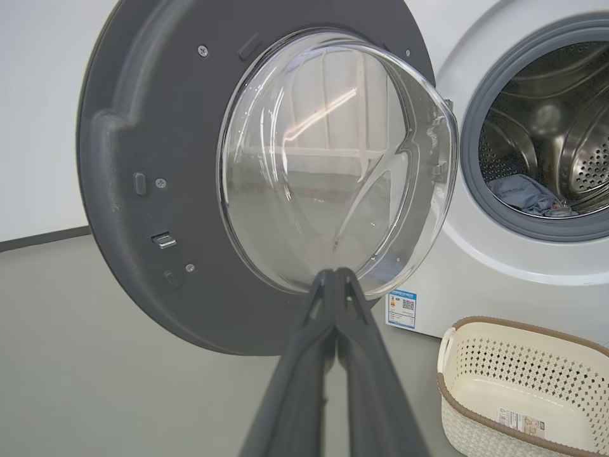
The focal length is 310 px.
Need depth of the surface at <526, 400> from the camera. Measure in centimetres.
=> about 51.2 centimetres
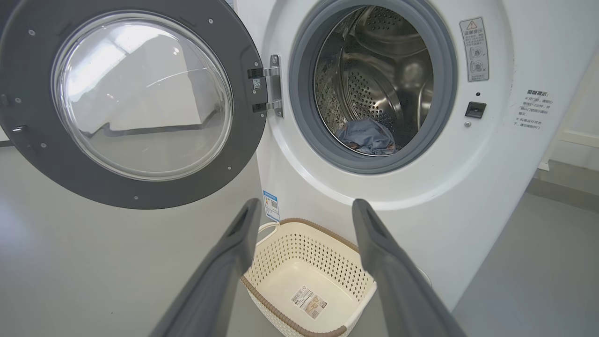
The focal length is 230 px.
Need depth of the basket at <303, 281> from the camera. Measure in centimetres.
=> about 56.6 centimetres
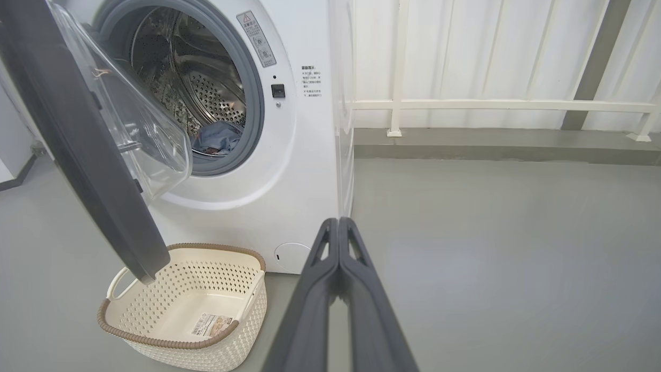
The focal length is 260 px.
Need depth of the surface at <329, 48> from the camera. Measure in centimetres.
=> about 36.4 centimetres
